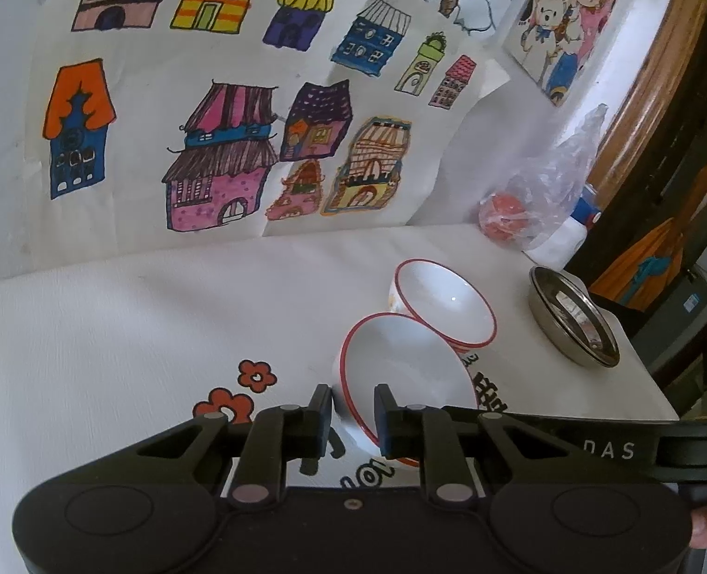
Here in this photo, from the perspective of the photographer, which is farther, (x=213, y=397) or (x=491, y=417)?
(x=213, y=397)

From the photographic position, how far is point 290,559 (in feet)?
0.134

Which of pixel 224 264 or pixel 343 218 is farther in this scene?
pixel 343 218

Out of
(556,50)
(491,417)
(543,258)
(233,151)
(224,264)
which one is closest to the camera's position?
(491,417)

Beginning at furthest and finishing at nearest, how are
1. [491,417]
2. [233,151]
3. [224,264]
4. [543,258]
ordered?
[543,258] → [224,264] → [233,151] → [491,417]

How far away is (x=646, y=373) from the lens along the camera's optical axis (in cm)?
42.7

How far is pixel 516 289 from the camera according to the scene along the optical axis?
412mm

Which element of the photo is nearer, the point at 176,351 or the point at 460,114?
the point at 176,351

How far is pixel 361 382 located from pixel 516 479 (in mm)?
113

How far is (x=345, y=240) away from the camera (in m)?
0.330

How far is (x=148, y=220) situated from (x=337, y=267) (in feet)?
0.516

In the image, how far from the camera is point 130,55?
12.4 cm

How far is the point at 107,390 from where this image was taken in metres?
0.139

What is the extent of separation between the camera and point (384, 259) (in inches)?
13.10

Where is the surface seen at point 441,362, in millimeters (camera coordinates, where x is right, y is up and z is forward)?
(50, -42, 191)

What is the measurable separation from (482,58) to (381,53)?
127 mm

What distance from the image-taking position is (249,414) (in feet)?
0.551

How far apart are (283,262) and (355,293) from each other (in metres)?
0.062

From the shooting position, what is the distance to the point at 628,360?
423mm

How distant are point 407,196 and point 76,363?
13.41 inches

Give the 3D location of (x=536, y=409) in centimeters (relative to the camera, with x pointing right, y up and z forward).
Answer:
(16.1, -10.5, 26.0)

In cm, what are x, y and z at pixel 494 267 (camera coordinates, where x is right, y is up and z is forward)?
(18.4, 2.7, 43.1)

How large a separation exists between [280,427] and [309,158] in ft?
0.732
